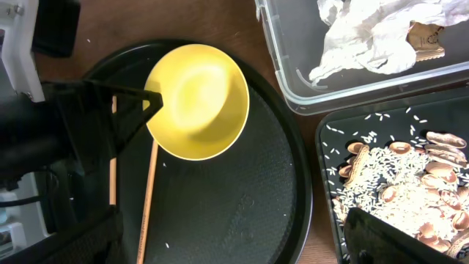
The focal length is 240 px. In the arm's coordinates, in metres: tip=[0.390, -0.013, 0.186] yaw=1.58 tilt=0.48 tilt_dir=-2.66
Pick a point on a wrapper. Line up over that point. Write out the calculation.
Wrapper: pixel (423, 36)
Where the gripper would land: (270, 160)
Error right in the image ≈ 0.141 m
Error up in the image ≈ 0.122 m
Image right, in the arm's axes = (cos(yaw), sin(yaw)) = (cos(1.58), sin(1.58)) = (-0.009, 1.000)
Image up, in the arm's axes = (-sin(yaw), cos(yaw)) = (-1.000, -0.009)
Move = error right × image right + error up × image up = 0.141 × (-0.009, 1.000) + 0.122 × (-1.000, -0.009) = (-0.123, 0.140) m
New position = tip + move = (0.390, -0.013) + (-0.123, 0.140) = (0.267, 0.127) m
Distance to move = √((-0.123)² + 0.140²) = 0.186 m
Lined up before the move (within 0.02 m)? 0.186 ≥ 0.02, so no
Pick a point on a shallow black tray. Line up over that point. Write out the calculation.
Shallow black tray: pixel (327, 182)
Where the gripper would land: (270, 160)
Error right in the image ≈ 0.063 m
Error up in the image ≈ -0.023 m
Image right, in the arm's axes = (cos(yaw), sin(yaw)) = (cos(1.58), sin(1.58)) = (-0.009, 1.000)
Image up, in the arm's axes = (-sin(yaw), cos(yaw)) = (-1.000, -0.009)
Move = error right × image right + error up × image up = 0.063 × (-0.009, 1.000) + (-0.023) × (-1.000, -0.009) = (0.022, 0.063) m
New position = tip + move = (0.390, -0.013) + (0.022, 0.063) = (0.412, 0.050) m
Distance to move = √(0.022² + 0.063²) = 0.067 m
Lined up before the move (within 0.02 m)? 0.067 ≥ 0.02, so no
